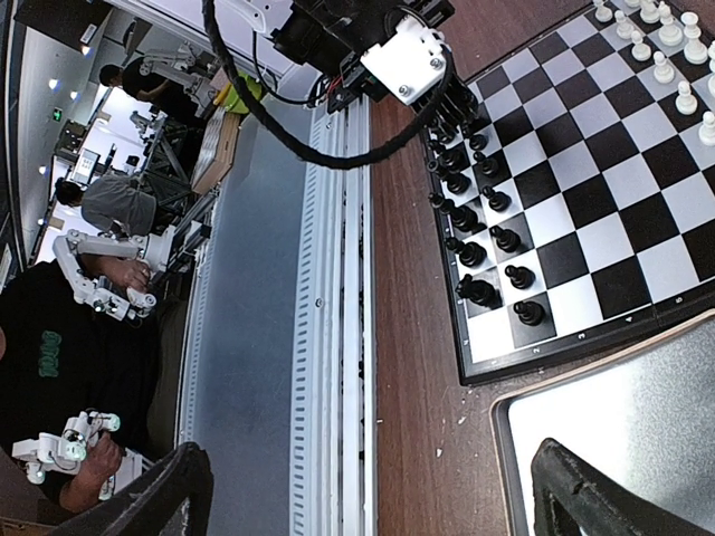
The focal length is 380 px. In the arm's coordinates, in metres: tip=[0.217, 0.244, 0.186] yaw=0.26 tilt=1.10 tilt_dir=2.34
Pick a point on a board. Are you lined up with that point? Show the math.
Board: at (607, 173)
Spot straight below the gripper: (554, 439)
Error right in the picture ≈ 0.078 m
Error up in the picture ≈ 0.156 m
Picture right, in the arm's axes = (cos(yaw), sin(yaw)) = (cos(0.26), sin(0.26)) = (0.966, 0.257)
Picture up, in the arm's axes = (-sin(yaw), cos(yaw)) = (-0.257, 0.966)
Move = error right * picture right + error up * picture up = 0.078 * (0.966, 0.257) + 0.156 * (-0.257, 0.966) = (0.035, 0.171) m
Target = tip + move = (0.217, 0.244) + (0.035, 0.171) = (0.252, 0.415) m
Distance to move = sqrt(0.035^2 + 0.171^2) = 0.175 m
Lined up (within 0.02 m)? 0.175 >= 0.02, so no
